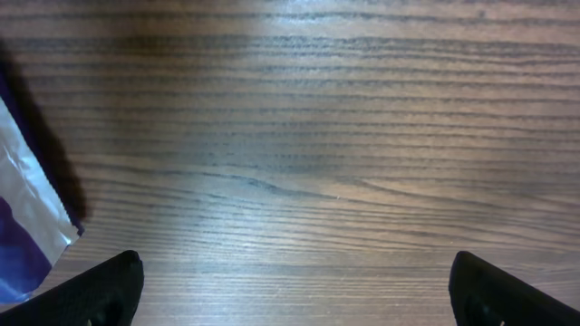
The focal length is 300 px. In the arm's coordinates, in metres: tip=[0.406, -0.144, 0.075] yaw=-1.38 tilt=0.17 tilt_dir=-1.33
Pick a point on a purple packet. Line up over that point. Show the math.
Purple packet: at (39, 230)
Spot straight below the gripper: (265, 161)
Offset right in the image ≈ -0.102 m
Offset up in the image ≈ -0.011 m
Image right, in the arm's axes = (cos(yaw), sin(yaw)) = (cos(-1.38), sin(-1.38)) = (0.190, -0.982)
Image up, in the arm's axes = (-sin(yaw), cos(yaw)) = (0.982, 0.190)
Move = offset right × image right + offset up × image up = -0.102 × (0.190, -0.982) + (-0.011) × (0.982, 0.190) = (-0.030, 0.098) m
Target = tip + move = (0.406, -0.144) + (-0.030, 0.098) = (0.376, -0.046) m
Length of the move = √((-0.030)² + 0.098²) = 0.102 m
Lined up before moving (within 0.02 m)? 0.102 ≥ 0.02, so no
